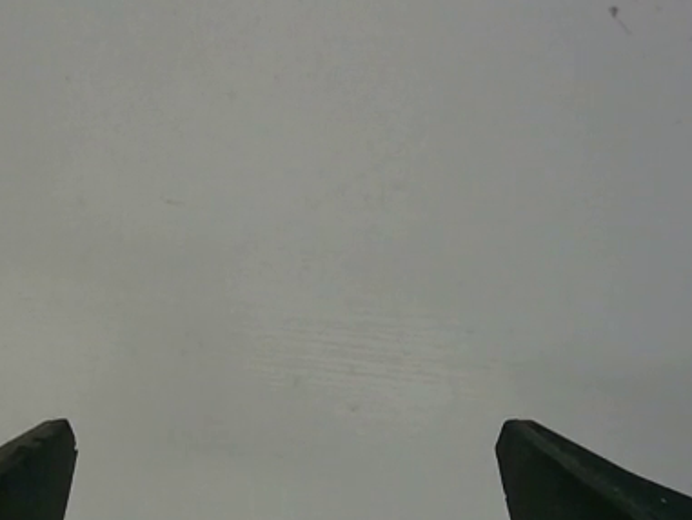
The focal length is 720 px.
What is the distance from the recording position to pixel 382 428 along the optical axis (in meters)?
0.43

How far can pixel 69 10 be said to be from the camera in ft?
1.70

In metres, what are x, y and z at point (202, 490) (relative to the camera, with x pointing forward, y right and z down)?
(0.411, -0.085, 0.137)

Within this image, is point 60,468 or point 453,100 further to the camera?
point 453,100

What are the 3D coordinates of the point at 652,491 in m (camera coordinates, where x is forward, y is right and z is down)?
(0.099, 0.042, 0.032)

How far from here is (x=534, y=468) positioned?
12.6 cm

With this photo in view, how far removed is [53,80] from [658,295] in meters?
0.43

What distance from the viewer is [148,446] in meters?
0.42

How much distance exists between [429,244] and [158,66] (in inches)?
8.94

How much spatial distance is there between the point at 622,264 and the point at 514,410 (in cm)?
12.0

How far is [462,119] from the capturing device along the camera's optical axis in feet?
1.64

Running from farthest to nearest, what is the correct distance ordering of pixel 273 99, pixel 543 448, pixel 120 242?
pixel 273 99 > pixel 120 242 > pixel 543 448

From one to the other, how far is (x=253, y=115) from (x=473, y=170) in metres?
0.15

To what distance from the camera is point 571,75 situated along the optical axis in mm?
515

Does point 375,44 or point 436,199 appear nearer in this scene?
point 436,199

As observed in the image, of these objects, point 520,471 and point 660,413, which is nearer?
point 520,471

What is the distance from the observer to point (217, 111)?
0.49m

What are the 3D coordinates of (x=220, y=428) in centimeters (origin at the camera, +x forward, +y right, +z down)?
(42.4, -7.6, 10.2)

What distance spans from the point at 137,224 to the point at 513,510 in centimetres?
37.6

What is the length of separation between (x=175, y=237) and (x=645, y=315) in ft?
0.99

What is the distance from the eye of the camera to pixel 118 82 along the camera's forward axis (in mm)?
500

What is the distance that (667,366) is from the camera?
0.45 m

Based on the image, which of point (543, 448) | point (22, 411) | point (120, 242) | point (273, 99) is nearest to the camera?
point (543, 448)
